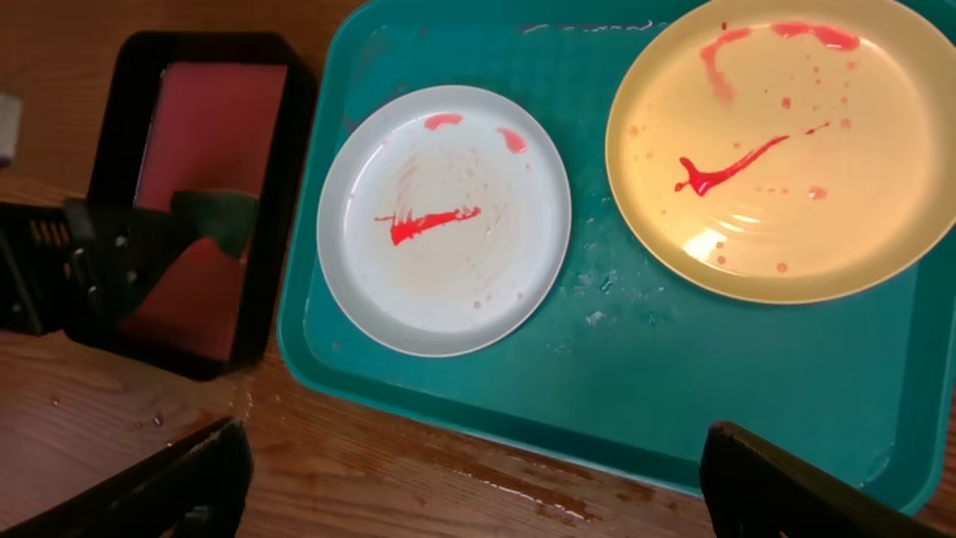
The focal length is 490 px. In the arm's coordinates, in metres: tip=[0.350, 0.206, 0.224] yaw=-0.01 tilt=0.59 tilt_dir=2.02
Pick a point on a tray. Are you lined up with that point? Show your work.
Tray: at (643, 357)
Spot straight below the gripper: (577, 354)
Error right in the image ≈ 0.040 m
Error up in the image ≈ -0.002 m
Image right, in the arm's axes = (cos(yaw), sin(yaw)) = (cos(-0.01), sin(-0.01)) = (1.000, -0.010)
Image up, in the arm's axes = (-sin(yaw), cos(yaw)) = (0.010, 1.000)
Move = error right × image right + error up × image up = 0.040 × (1.000, -0.010) + (-0.002) × (0.010, 1.000) = (0.040, -0.002) m
Target = tip + move = (0.350, 0.206) + (0.040, -0.002) = (0.390, 0.204) m
Distance to move = √(0.040² + (-0.002)²) = 0.040 m
Lined up (within 0.02 m)? 0.040 ≥ 0.02, so no
